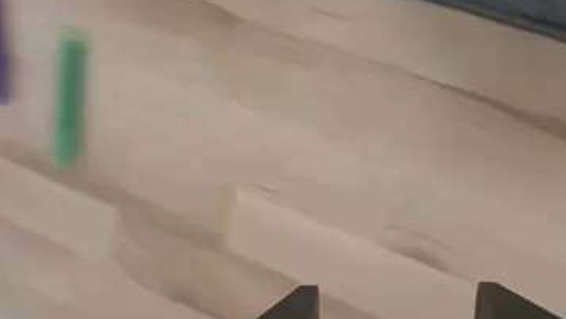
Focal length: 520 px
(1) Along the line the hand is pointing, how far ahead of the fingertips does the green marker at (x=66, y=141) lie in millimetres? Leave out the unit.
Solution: 236
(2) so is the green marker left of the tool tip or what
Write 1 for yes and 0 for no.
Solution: 1
